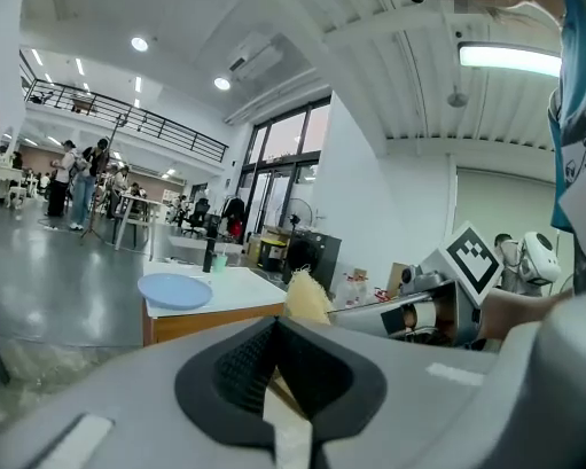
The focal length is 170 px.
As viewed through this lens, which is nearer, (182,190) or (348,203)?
(348,203)

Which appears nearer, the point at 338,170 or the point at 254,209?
the point at 338,170

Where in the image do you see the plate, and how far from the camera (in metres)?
(174, 288), 0.513 metres

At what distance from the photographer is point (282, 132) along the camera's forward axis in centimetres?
463.6

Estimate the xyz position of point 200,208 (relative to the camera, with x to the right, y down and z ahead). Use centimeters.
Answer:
(-249.5, -72.5, 425.9)

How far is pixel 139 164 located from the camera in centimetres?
395.5

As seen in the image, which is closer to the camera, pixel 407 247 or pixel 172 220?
pixel 407 247

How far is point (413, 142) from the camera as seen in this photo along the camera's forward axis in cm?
221.4

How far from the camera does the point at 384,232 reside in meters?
2.41

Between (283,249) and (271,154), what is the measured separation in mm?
3127

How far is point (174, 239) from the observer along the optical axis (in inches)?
119.80

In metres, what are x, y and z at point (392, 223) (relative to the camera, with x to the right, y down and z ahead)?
(1.434, -0.164, 2.349)

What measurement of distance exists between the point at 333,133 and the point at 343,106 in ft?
2.23

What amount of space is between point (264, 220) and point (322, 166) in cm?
209.6

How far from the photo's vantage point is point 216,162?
5490 millimetres

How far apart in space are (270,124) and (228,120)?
5.906 feet

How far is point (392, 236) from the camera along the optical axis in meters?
2.33

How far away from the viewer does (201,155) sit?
5.08m
